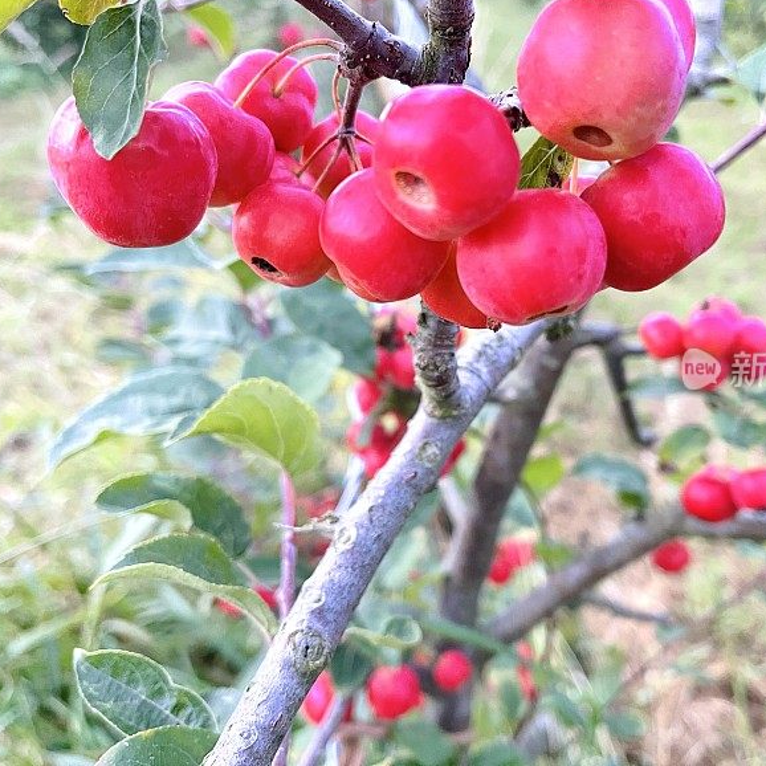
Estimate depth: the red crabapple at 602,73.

19.0 centimetres

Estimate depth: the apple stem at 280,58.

23.9 centimetres

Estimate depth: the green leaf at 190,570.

26.6 centimetres

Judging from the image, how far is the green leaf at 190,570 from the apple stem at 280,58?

12.5 centimetres

